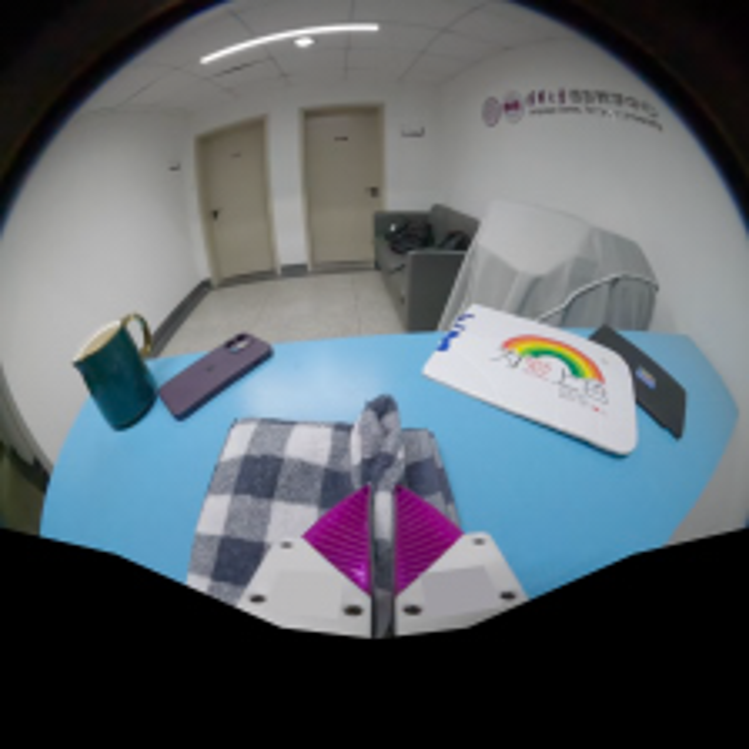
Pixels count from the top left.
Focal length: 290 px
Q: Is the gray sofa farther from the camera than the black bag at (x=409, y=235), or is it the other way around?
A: The black bag
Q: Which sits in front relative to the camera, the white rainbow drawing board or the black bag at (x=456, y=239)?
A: The white rainbow drawing board
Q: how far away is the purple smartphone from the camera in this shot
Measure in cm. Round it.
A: 37 centimeters
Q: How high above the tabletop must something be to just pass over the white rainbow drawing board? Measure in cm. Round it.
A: 2 centimeters
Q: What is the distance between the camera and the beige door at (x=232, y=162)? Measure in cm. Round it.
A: 248 centimeters
